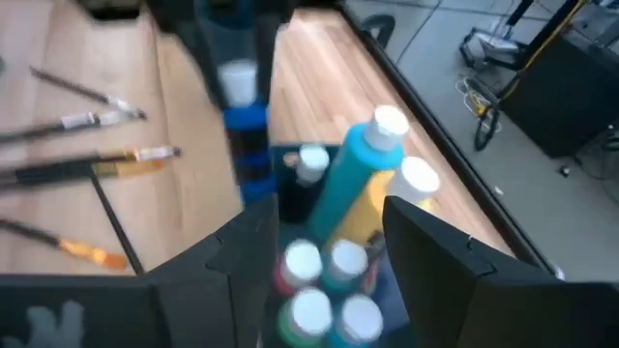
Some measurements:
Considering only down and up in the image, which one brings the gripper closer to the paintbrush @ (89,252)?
Down.
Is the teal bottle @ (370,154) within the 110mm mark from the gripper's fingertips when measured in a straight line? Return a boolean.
False
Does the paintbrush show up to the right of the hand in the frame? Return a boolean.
False
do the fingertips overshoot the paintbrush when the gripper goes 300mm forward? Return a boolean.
True
